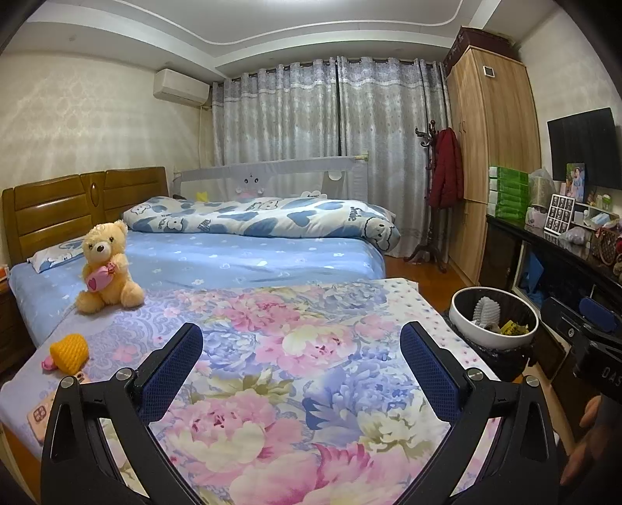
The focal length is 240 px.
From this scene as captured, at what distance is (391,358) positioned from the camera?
1.026ft

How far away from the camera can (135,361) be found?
29.8 cm

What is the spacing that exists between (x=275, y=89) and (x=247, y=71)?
1.671 feet

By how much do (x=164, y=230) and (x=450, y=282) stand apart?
2.31 meters

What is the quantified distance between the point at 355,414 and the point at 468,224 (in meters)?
2.05

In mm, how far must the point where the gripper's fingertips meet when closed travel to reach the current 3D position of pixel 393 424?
201

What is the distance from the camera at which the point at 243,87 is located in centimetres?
235.4

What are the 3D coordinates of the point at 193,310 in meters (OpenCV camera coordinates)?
(-0.223, 0.116, 0.460)

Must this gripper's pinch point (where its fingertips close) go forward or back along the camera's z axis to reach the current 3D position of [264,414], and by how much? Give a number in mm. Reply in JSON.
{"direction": "forward", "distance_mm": 102}

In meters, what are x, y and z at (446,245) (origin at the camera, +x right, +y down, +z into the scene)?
(1.555, -0.106, 2.188)

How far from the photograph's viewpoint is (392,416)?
215 mm

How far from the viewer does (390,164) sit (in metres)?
2.20

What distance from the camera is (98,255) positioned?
15.81 inches

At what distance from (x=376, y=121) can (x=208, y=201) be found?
1.89m

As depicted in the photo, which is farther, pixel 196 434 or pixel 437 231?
pixel 437 231

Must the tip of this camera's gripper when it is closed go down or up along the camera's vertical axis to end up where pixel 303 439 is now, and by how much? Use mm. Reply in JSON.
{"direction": "down", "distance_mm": 160}

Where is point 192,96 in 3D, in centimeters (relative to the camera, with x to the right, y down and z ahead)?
(-128.7, -191.0, 220.9)

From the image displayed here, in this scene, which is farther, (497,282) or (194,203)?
(194,203)

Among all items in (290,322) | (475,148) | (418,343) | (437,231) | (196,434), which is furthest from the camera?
(437,231)

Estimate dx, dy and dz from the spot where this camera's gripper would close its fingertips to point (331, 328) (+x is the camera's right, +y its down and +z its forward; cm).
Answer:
(5.5, 9.2, 26.8)

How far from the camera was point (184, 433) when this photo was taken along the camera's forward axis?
0.19 m

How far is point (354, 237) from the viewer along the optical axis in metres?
1.09

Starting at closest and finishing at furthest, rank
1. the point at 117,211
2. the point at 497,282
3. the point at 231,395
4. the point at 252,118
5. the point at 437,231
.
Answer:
1. the point at 231,395
2. the point at 497,282
3. the point at 117,211
4. the point at 437,231
5. the point at 252,118

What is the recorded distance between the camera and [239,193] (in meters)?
2.02

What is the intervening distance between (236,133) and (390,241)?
2.41m

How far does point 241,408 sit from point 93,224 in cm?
203.4

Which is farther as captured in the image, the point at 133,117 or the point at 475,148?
the point at 133,117
